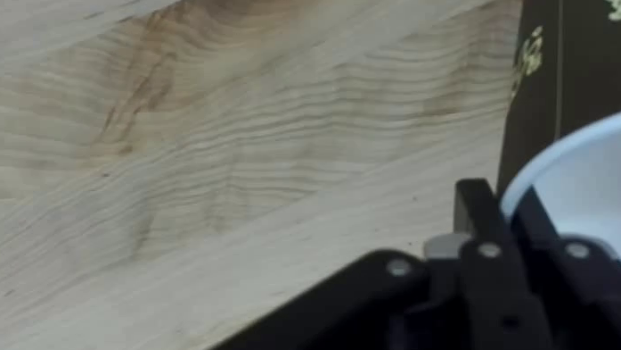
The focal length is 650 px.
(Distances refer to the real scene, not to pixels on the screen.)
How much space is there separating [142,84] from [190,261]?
7.3cm

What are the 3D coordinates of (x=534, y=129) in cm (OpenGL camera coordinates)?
(5.1, 1.0, -14.3)

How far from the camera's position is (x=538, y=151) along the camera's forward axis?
0.448 feet

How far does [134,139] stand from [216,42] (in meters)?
0.049

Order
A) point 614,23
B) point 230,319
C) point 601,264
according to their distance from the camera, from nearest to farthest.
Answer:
point 601,264
point 614,23
point 230,319

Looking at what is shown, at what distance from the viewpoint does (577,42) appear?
150mm

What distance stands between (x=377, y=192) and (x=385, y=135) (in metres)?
0.024

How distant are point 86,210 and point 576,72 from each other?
19.2 cm

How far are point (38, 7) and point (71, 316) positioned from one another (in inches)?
4.86

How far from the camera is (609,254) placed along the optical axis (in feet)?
0.406

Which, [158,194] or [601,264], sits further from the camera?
[158,194]

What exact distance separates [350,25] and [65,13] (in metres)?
0.099

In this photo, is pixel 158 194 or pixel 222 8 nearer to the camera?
pixel 222 8

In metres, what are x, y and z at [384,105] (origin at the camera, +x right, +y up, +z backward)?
(0.028, 0.026, -0.245)

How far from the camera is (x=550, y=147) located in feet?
0.434

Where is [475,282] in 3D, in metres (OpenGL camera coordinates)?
(0.029, -0.019, -0.113)

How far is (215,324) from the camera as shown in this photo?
0.281m

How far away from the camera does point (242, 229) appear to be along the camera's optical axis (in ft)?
0.868

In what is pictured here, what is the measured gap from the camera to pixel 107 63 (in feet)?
0.792

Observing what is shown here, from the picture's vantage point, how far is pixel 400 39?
0.236 metres

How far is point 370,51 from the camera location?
238mm

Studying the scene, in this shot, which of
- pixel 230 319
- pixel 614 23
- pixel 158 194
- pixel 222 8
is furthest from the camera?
pixel 230 319

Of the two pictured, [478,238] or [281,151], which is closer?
[478,238]
